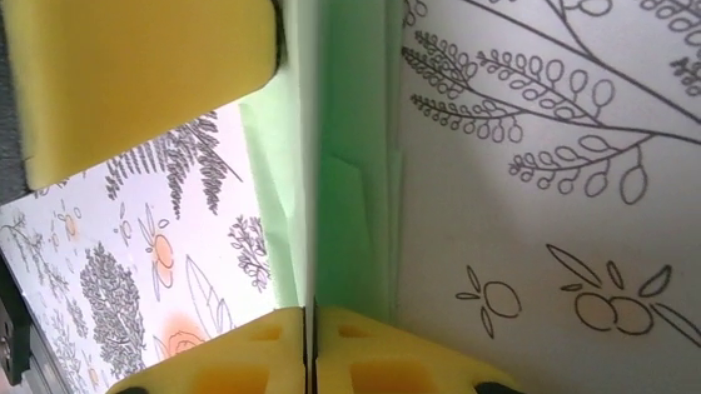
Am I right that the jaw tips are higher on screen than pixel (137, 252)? No.
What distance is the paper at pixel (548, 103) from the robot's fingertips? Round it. 2 inches.
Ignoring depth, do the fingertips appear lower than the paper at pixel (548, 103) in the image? Yes.
